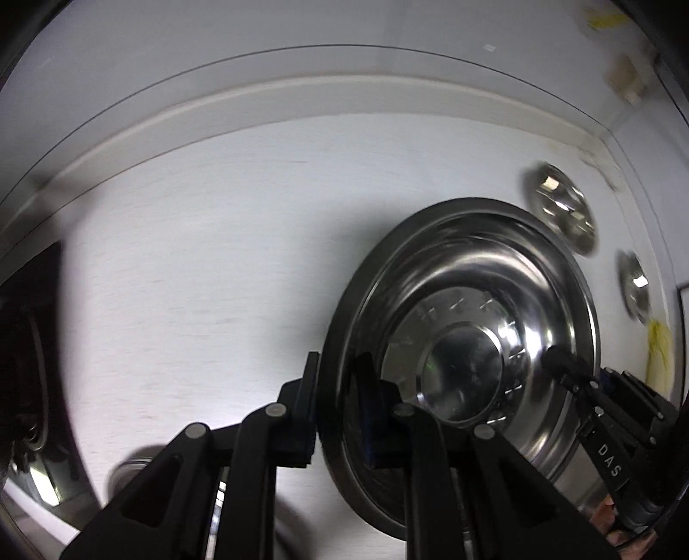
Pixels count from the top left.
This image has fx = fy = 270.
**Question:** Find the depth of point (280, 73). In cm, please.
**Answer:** I'd estimate 18.9 cm.

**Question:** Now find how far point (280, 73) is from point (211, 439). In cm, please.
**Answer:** Roughly 28.6 cm in a straight line.

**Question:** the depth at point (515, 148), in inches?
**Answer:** That's 11.3 in.

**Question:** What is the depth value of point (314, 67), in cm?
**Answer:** Roughly 19.1 cm from the viewpoint.

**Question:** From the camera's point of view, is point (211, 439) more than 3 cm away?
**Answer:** Yes.

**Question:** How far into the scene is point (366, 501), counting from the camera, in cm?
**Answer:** That's 8.8 cm.

